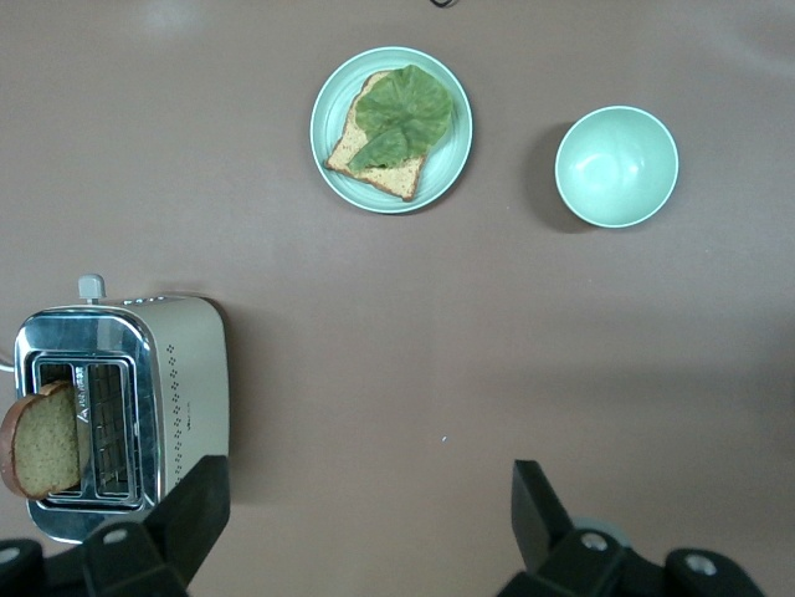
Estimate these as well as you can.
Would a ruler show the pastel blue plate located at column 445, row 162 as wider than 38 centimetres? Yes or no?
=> no
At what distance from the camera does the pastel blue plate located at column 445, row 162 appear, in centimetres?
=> 59.6
